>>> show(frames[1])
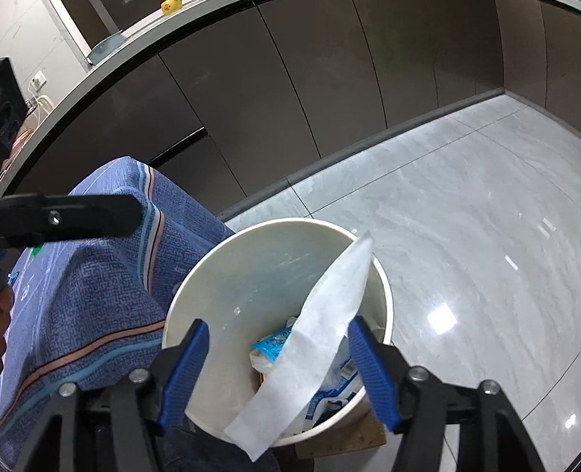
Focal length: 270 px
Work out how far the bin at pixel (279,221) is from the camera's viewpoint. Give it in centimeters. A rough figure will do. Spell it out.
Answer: twenty-four centimetres
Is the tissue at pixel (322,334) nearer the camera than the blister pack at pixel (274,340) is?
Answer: yep
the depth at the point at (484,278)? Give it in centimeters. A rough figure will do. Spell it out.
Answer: fifty-six centimetres
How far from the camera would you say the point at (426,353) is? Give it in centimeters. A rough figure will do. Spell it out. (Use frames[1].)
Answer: fifty-one centimetres
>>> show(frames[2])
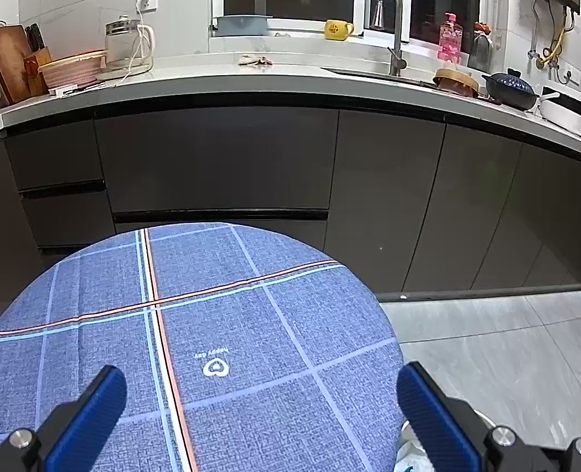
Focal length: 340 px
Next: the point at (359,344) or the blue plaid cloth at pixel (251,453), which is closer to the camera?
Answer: the blue plaid cloth at pixel (251,453)
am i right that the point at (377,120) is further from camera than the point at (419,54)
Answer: nope
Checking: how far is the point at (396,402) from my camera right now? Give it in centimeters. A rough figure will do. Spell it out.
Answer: thirty centimetres
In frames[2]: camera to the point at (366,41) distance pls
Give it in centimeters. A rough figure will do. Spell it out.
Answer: one hundred thirty-one centimetres
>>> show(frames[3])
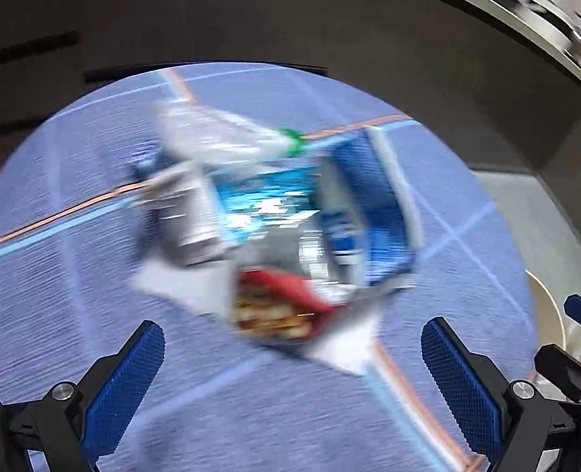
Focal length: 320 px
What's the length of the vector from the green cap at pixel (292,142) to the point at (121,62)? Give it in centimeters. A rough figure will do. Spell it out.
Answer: sixty-seven centimetres
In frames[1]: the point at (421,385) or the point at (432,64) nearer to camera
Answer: the point at (421,385)
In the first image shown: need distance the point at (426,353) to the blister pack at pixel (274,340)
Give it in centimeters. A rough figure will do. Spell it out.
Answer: forty-two centimetres
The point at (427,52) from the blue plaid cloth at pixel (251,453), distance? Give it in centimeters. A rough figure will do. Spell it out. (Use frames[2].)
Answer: one hundred seventy-one centimetres
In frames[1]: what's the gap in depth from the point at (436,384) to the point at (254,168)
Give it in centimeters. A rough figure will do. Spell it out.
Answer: ninety centimetres
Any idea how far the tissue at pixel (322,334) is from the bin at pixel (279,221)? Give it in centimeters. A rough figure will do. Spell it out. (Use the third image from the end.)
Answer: thirteen centimetres
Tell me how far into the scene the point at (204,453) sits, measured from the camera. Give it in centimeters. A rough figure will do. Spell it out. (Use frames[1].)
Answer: twenty-two centimetres
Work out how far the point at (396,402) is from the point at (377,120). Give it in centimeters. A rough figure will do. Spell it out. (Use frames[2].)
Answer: seventy-six centimetres
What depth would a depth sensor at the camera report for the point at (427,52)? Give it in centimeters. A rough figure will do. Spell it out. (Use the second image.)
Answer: one hundred thirty-six centimetres
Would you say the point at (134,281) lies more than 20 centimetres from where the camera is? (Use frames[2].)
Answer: yep
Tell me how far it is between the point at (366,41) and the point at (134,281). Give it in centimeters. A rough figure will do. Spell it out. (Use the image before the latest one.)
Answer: one hundred forty-one centimetres
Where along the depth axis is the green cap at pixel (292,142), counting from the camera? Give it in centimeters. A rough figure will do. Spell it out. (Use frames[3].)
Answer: twenty-five centimetres
